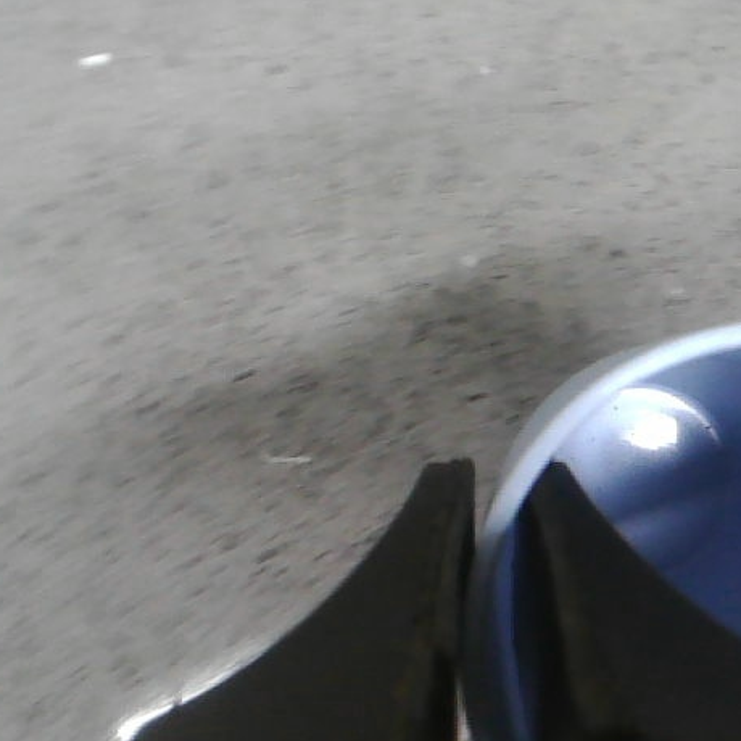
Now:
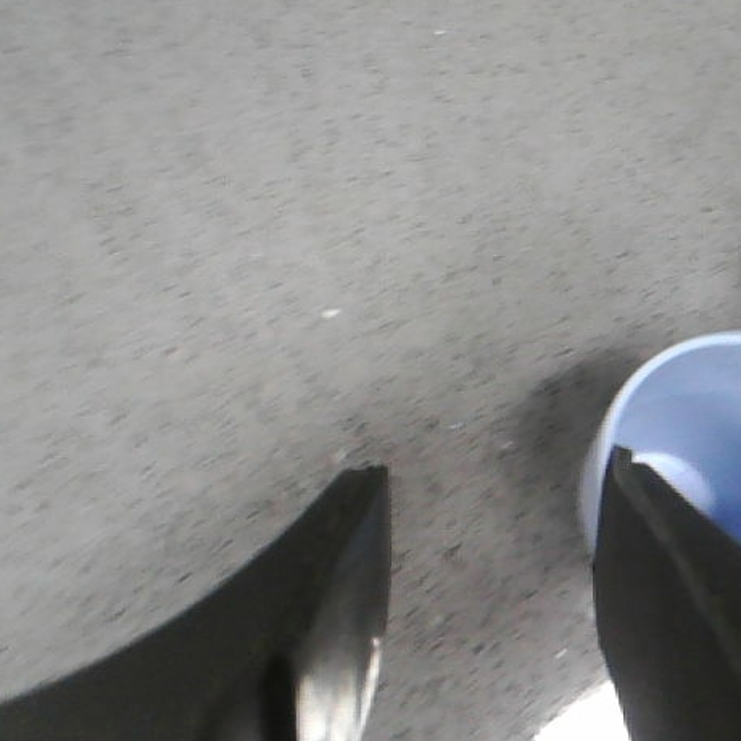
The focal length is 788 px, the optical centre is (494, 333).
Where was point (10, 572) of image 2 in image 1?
[20, 320]
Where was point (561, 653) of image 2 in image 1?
hidden
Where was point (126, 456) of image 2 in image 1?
[193, 200]
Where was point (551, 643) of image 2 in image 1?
hidden
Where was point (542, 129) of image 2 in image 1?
out of view
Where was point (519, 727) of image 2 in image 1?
hidden
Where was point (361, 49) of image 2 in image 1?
out of view
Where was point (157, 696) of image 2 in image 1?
on the gripper
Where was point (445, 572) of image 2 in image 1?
hidden
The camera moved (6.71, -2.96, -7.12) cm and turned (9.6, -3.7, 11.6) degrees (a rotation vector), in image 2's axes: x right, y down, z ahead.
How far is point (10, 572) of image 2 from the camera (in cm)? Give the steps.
Match in image 1: (20, 320)
Lens distortion: small
Corrected for the turn = (20, 320) rotated by (-9.6, 3.7, -11.6) degrees = (98, 540)
Parallax in x = 98 - 10 = 88 px
Pixels from centre = 98 - 494 = -396 px
Depth = (focal length × move right - pixels from centre × move ahead) / parallax = (788 × 6.71 - (-396) × (-7.12)) / 88 = (5287.48 - 2819.52) / 88 = 2467.96 / 88 = 28.0 cm
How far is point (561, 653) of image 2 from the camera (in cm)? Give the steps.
Match in image 1: hidden, so can't triangulate
Depth ≈ 28.5 cm
